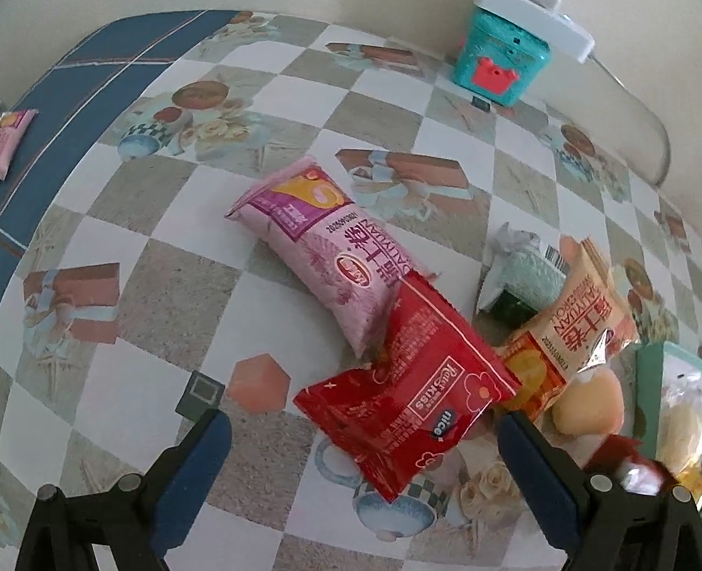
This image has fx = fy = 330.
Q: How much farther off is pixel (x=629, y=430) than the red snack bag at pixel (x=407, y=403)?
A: Approximately 52 mm.
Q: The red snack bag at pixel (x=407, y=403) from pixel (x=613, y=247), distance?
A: Approximately 264 mm.
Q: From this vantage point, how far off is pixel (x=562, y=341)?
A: Approximately 132 mm.
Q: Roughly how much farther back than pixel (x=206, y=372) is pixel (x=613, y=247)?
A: Approximately 85 mm.
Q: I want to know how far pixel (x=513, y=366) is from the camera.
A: Approximately 139 mm.
